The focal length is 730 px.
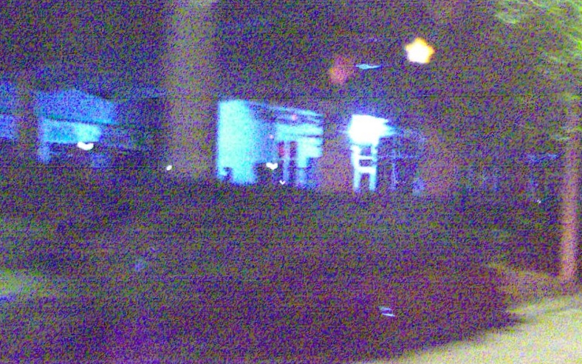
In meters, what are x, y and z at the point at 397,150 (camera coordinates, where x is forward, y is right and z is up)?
(11.58, 1.59, 0.46)

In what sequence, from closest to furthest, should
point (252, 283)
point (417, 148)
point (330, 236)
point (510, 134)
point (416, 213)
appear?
point (252, 283) < point (330, 236) < point (510, 134) < point (417, 148) < point (416, 213)

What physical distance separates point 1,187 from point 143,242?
157 cm

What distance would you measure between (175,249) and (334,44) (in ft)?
12.2

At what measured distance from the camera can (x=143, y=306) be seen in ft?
19.7

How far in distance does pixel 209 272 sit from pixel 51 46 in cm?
1891

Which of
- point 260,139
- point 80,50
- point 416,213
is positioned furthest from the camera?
point 260,139

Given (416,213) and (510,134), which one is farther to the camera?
(416,213)

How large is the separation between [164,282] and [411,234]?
15.5 feet

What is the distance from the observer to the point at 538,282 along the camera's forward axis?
11496 mm

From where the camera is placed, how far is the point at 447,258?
11158 mm

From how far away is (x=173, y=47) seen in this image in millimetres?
13146

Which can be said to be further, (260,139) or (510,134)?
(260,139)

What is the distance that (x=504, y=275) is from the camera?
1130cm

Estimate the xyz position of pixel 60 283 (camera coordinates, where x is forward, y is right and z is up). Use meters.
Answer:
(6.35, -2.06, -0.88)

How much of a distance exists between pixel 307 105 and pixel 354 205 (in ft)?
5.26

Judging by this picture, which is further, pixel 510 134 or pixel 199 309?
pixel 510 134

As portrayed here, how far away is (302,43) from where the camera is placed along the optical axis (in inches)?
386

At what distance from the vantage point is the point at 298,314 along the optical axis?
7.42 m

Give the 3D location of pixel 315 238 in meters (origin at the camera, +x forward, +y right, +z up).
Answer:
(8.38, 0.25, -0.61)

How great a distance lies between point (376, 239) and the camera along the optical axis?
937 centimetres

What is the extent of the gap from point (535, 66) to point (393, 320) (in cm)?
431

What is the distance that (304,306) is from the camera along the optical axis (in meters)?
7.65
